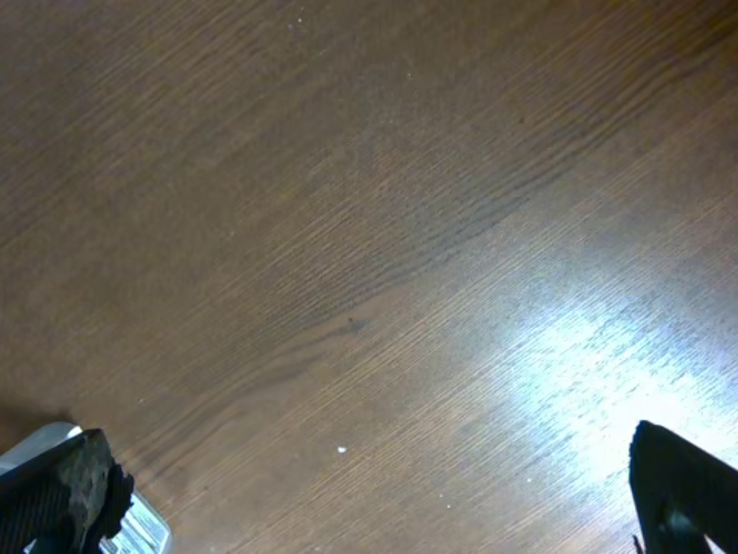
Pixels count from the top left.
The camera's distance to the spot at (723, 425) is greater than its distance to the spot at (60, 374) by 5.9 centimeters.
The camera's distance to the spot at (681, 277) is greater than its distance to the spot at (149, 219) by 4.6 centimeters.
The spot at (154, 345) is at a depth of 30.7 centimeters.
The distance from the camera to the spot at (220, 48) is 29.1 centimeters.
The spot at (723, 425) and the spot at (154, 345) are 39.6 centimeters apart.
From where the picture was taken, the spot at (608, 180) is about 32.9 centimeters away.
